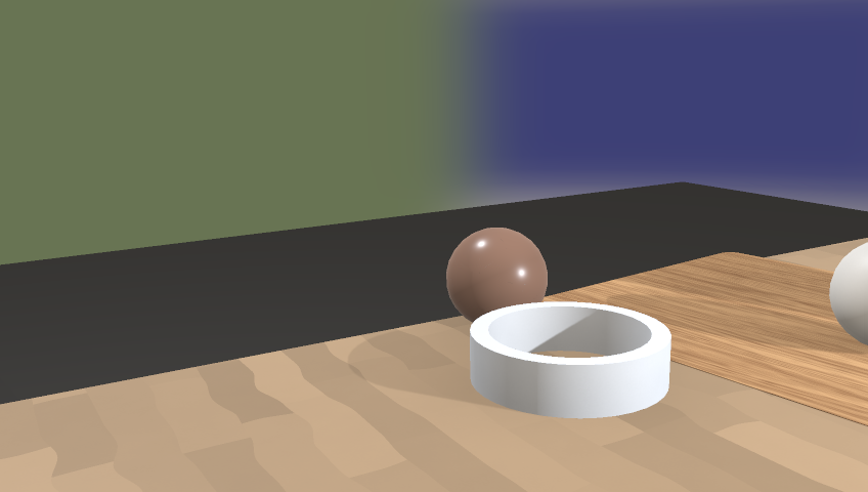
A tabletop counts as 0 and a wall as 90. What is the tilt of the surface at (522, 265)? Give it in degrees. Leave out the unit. 63
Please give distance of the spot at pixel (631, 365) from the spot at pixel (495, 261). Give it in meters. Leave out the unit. 0.112
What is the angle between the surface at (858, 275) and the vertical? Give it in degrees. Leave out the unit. 27
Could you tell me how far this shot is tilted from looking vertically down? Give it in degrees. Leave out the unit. 77
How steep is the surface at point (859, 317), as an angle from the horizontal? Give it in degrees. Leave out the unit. 76
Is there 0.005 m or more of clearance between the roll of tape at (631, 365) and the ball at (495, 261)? Yes
